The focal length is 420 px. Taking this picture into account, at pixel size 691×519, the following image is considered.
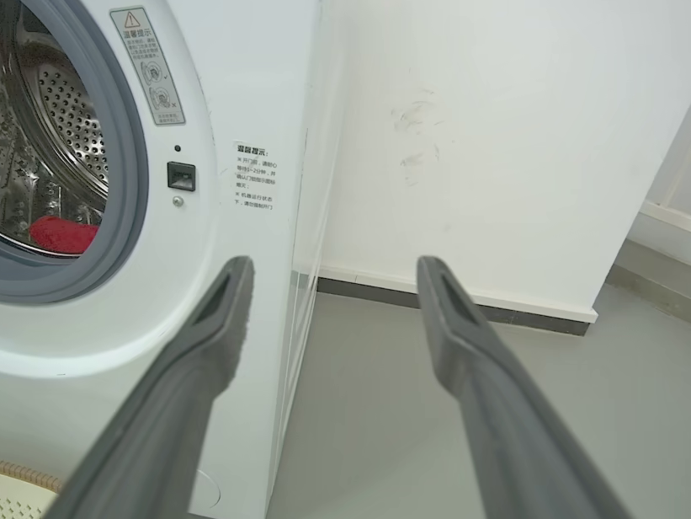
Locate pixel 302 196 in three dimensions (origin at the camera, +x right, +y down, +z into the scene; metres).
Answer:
(-0.035, -0.052, 0.336)

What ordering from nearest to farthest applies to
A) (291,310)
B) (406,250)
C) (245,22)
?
(245,22) < (291,310) < (406,250)

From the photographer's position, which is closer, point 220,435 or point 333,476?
point 220,435

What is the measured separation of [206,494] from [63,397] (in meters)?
0.203

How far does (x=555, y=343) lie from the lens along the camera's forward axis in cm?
104.6

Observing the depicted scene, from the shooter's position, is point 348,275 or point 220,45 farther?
point 348,275

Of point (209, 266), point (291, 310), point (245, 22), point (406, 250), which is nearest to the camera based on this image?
point (245, 22)

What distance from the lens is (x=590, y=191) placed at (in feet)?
3.013

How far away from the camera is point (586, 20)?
76.8cm

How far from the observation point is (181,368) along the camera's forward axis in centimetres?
7.6

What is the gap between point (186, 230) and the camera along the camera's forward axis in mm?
357

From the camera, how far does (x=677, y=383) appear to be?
0.975 m

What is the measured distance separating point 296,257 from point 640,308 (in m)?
1.288

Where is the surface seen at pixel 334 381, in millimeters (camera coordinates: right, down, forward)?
(-22, 238, 828)

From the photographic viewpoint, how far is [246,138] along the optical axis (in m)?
0.296

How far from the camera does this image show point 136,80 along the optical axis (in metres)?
0.300

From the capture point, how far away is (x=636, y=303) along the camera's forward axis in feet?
4.193

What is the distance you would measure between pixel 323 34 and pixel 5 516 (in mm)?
610

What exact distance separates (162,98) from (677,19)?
0.943m

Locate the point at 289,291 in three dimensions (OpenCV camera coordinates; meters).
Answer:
(-0.049, 0.027, 0.362)

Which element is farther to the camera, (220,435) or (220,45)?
(220,435)

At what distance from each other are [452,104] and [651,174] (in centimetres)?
45.3

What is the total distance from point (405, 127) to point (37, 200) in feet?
2.320
